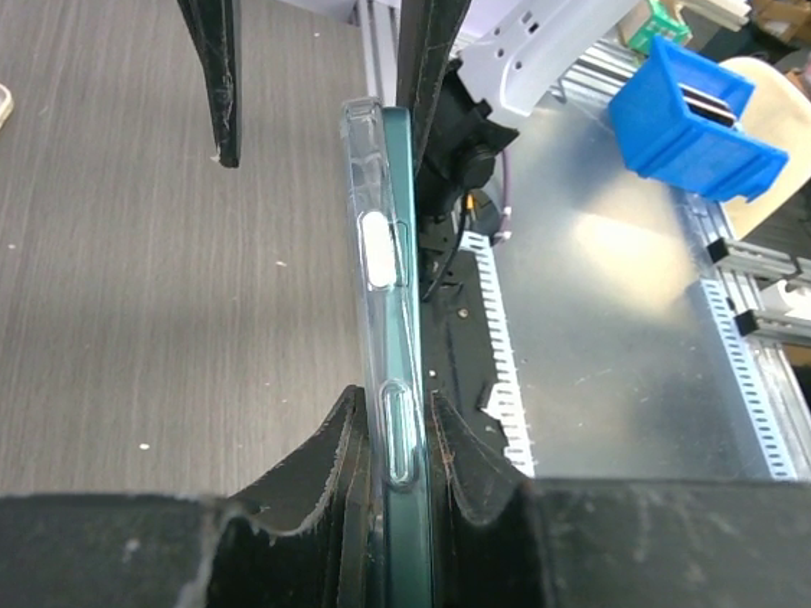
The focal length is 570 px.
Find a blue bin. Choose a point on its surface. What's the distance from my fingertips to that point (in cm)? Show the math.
Where the fingertips would meet: pixel (396, 399), depth ≈ 14.9 cm
Blue bin: pixel (671, 146), depth ≈ 73.5 cm
Forward = object depth − fingertip depth = 73.5 − 14.9 = 58.6 cm
Right of the fingertips ≈ 34.8 cm
Down from the fingertips ≈ -25.9 cm
Total distance = √(forward² + right² + down²) = √(58.6² + 34.8² + (-25.9)²) = 72.9 cm
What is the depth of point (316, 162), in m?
0.552
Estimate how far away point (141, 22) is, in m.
0.535
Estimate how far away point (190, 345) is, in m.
0.420
